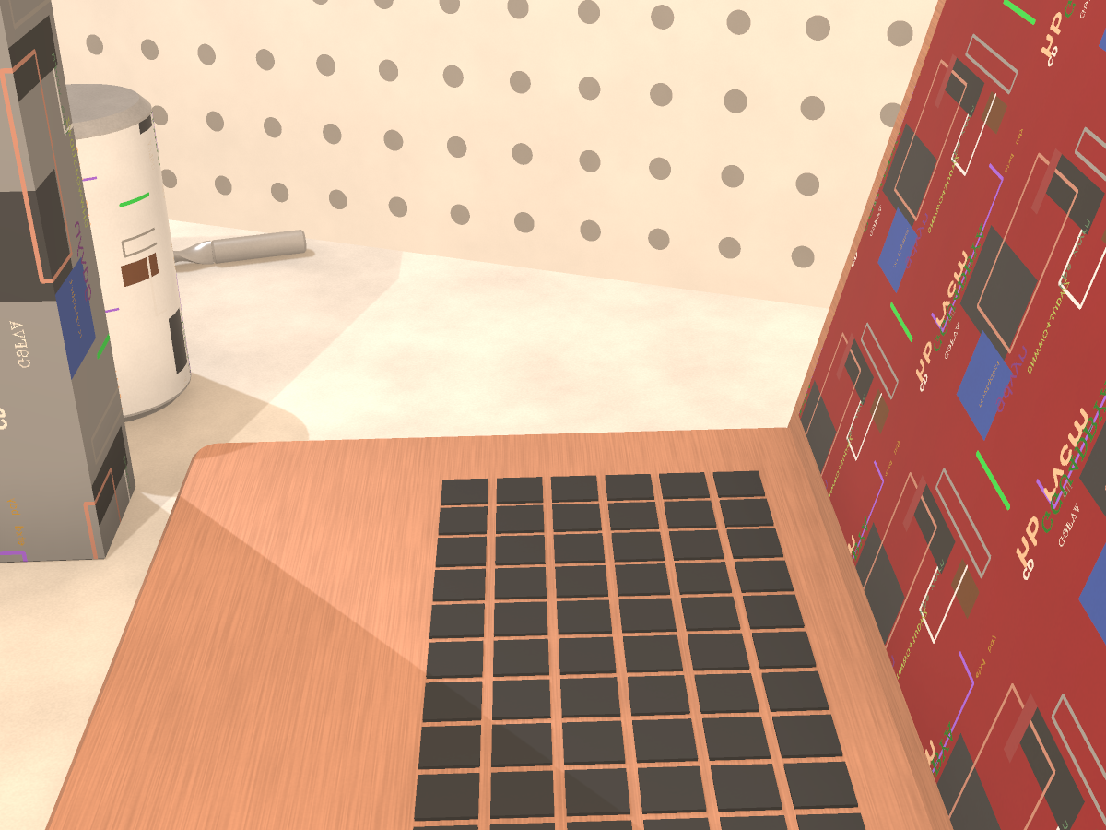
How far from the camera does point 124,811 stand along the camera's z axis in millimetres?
370

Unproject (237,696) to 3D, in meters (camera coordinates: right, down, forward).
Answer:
(-0.088, 0.079, 0.410)

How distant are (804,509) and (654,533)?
53 millimetres

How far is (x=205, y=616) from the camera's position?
0.445 meters

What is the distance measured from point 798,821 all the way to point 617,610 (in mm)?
100

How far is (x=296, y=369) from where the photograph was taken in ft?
2.050

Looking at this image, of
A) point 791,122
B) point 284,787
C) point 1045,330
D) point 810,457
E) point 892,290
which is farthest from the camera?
point 791,122

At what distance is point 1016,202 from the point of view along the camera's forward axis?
0.383 metres

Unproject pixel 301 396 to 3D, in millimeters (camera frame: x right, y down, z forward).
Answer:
(-103, -8, 602)

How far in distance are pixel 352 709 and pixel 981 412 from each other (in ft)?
0.613

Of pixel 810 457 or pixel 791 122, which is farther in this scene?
pixel 791 122

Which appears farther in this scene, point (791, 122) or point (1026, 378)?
point (791, 122)

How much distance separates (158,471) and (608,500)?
17.4cm

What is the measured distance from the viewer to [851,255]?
0.513m

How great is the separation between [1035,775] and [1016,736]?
0.013 meters

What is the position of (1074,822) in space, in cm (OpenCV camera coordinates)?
(10.5, 8.2, 29.5)

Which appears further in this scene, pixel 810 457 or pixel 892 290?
pixel 810 457

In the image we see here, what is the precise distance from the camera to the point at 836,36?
2.908 feet

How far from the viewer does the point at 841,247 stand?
944 mm

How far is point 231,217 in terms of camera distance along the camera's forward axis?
1118 mm

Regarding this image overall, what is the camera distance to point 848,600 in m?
0.446

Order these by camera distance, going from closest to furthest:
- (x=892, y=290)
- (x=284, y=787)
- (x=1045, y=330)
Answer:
1. (x=1045, y=330)
2. (x=284, y=787)
3. (x=892, y=290)

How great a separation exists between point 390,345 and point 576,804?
1.034 feet
